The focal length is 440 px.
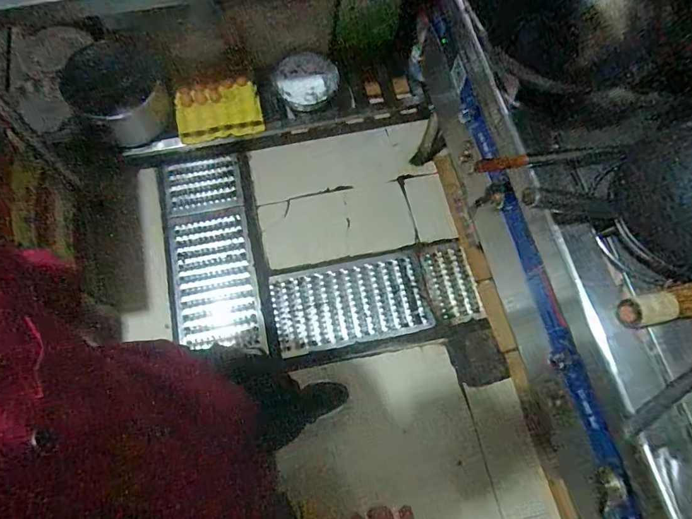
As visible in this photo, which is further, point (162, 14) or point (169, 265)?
point (169, 265)

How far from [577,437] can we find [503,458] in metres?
0.23

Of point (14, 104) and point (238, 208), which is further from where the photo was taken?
point (238, 208)

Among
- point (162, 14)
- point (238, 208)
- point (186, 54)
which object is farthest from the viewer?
point (238, 208)

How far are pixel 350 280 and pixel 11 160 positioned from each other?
3.481 ft

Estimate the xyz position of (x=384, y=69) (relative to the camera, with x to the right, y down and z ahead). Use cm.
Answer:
(13.4, -67.5, 158.1)

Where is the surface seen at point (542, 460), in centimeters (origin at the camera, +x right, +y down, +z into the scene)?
(60.0, 61.8, 140.6)

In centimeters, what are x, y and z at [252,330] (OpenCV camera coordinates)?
(-31.6, 24.0, 147.1)

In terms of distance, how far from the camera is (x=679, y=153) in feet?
3.02

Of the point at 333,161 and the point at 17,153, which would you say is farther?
the point at 333,161

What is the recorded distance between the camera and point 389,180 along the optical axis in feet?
5.58

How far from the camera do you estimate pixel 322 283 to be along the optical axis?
154.3 cm

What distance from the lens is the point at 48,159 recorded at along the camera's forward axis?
117.8 cm

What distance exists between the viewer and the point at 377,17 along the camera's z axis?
1.43 metres

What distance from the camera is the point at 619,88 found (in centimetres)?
94.3

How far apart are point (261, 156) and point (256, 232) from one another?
1.044ft

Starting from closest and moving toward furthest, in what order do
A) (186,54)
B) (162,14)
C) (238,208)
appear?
(162,14) → (186,54) → (238,208)

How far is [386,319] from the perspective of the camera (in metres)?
1.52

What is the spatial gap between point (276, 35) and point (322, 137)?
1.283 feet

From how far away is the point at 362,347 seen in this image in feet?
4.86

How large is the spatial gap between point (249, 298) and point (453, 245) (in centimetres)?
74.2

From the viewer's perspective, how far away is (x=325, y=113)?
1.60 metres

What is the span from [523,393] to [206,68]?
4.890 feet
